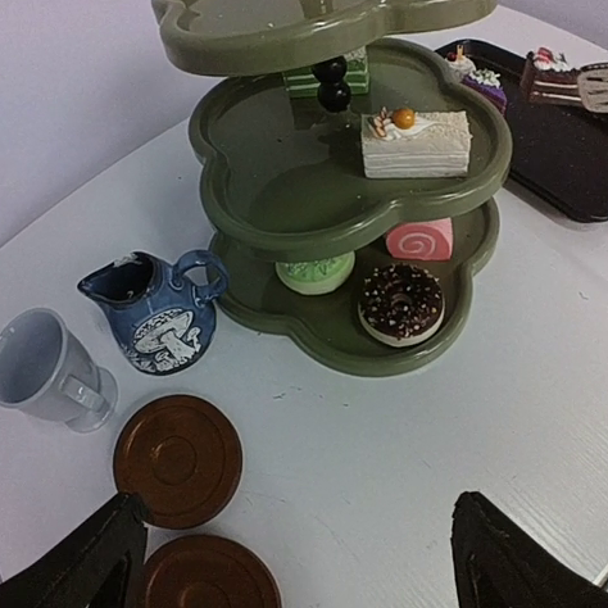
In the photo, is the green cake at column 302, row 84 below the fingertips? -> no
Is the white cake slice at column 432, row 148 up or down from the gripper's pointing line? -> up
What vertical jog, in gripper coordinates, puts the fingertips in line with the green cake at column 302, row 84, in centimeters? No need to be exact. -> 10 centimeters up
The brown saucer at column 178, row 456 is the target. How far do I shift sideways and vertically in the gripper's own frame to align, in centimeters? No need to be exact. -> 10 centimeters to the left; 16 centimeters down
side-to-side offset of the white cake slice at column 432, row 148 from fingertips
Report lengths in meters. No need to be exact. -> 0.08 meters to the right
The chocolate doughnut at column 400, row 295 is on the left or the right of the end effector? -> right
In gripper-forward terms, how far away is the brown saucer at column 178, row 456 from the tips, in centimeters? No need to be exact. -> roughly 17 centimeters
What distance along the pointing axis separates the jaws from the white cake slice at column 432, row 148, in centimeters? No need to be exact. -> roughly 19 centimeters
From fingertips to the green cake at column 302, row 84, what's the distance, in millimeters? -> roughly 313 millimeters
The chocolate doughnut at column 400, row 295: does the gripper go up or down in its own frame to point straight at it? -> down
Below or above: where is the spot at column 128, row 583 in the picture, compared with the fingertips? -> below
